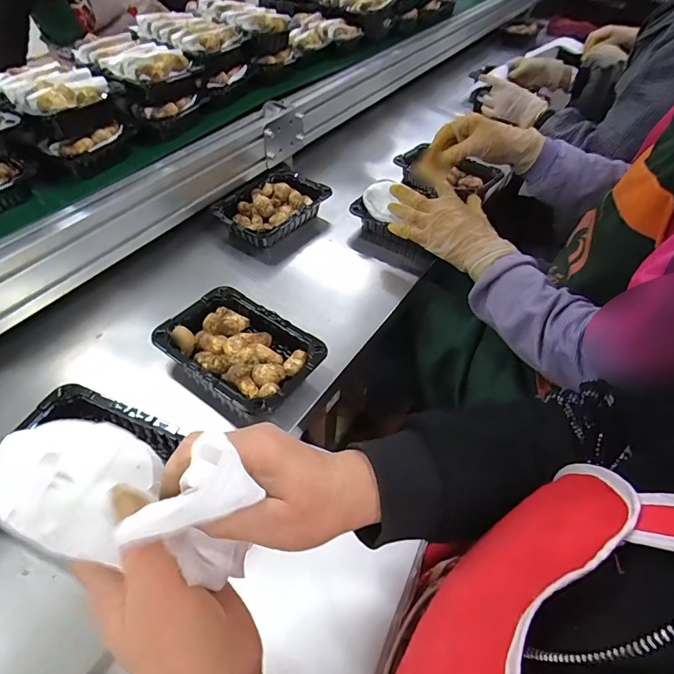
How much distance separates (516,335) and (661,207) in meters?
0.187

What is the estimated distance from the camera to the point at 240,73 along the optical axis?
2.338 feet

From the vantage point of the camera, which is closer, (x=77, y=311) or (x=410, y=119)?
(x=77, y=311)

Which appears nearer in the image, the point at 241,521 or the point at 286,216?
the point at 241,521

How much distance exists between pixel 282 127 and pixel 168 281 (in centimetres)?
36.4

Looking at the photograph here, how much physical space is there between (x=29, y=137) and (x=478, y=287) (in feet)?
2.042

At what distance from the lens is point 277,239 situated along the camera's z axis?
701 mm

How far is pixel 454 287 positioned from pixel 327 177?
54.3 cm

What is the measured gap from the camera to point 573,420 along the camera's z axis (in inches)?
12.59

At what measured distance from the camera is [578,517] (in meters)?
0.224

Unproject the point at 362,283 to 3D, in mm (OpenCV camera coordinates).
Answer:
(39, -82, 650)

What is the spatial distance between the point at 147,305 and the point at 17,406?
0.686ft

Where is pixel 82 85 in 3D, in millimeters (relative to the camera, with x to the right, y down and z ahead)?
(-323, -319, 538)

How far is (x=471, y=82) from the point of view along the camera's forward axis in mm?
1151

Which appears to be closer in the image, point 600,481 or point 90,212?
point 600,481

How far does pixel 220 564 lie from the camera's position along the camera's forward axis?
0.845 ft

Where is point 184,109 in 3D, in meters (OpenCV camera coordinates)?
(-0.229, -0.342, 0.639)

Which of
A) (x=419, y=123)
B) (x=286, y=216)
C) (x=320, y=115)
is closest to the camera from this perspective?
(x=286, y=216)

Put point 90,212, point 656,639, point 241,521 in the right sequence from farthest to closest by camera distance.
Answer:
1. point 90,212
2. point 241,521
3. point 656,639

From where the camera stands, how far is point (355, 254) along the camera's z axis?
0.694m

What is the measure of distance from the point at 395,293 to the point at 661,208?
0.334 meters

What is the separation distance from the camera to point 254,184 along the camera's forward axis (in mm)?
743

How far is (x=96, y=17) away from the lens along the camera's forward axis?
118.2 centimetres
